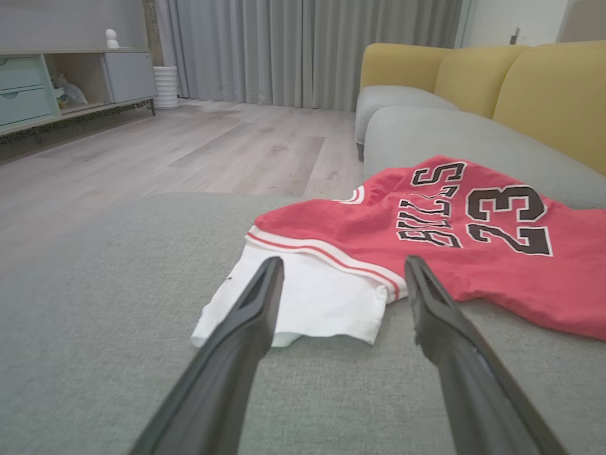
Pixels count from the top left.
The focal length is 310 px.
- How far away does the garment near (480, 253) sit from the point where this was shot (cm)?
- 26.4 cm
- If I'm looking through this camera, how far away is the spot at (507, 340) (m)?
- 0.193 m
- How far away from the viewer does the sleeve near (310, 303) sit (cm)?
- 22.1 cm
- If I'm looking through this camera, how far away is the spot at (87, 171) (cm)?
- 158.0 cm
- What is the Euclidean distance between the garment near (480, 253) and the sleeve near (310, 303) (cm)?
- 16.5 cm
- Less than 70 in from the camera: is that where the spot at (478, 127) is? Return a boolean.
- true
